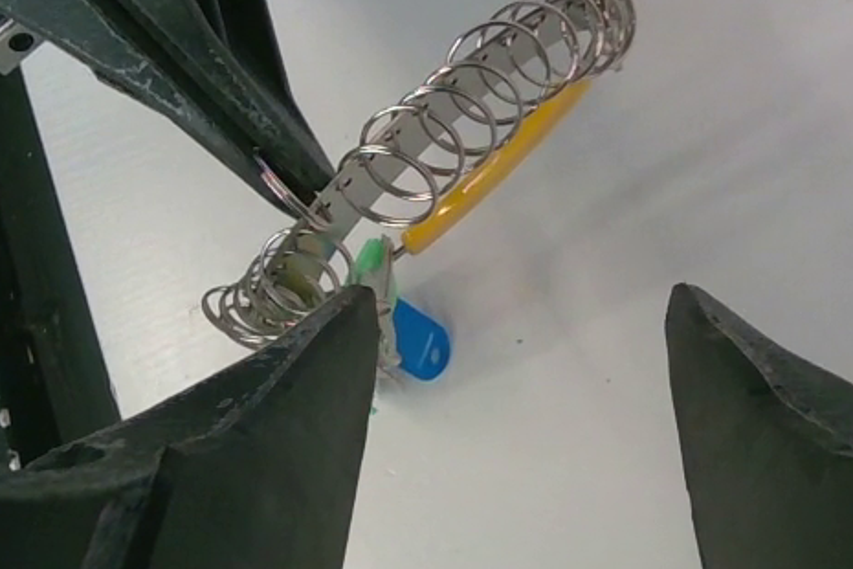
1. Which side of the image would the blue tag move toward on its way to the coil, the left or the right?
right
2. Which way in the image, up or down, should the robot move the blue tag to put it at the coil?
up
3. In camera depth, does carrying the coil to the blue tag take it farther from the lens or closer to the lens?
farther
